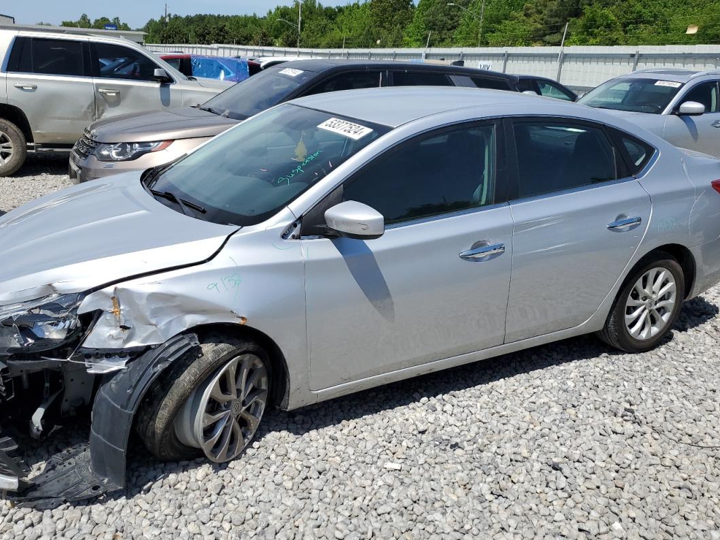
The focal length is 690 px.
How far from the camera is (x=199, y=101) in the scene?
10190 millimetres

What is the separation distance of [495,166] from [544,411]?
1.43 meters

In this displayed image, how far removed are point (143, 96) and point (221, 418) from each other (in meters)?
7.86

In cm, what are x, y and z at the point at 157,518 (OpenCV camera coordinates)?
(-88, 108, 300)

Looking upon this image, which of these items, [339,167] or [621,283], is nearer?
[339,167]

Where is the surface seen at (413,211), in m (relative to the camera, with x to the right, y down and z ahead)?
(0.28, -0.31, 3.63)

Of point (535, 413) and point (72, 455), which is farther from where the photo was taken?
point (535, 413)

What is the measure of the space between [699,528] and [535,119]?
90.5 inches

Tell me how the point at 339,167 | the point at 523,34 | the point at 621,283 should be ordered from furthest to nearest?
1. the point at 523,34
2. the point at 621,283
3. the point at 339,167

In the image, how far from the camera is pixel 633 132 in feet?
14.9

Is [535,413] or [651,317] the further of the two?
[651,317]

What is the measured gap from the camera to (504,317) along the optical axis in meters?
3.97

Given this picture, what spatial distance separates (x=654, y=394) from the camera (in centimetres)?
431

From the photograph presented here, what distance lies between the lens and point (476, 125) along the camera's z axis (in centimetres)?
390

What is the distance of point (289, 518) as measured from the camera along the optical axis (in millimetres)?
3067

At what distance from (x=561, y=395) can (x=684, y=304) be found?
7.18ft

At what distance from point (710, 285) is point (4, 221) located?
462 cm

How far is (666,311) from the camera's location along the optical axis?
4.79 m

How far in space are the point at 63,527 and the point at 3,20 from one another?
4021 centimetres

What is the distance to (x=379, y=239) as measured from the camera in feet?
11.4

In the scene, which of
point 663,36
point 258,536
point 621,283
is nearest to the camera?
point 258,536

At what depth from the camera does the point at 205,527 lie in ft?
9.75

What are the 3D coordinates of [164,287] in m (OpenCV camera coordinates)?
(-0.85, 0.08, 2.98)
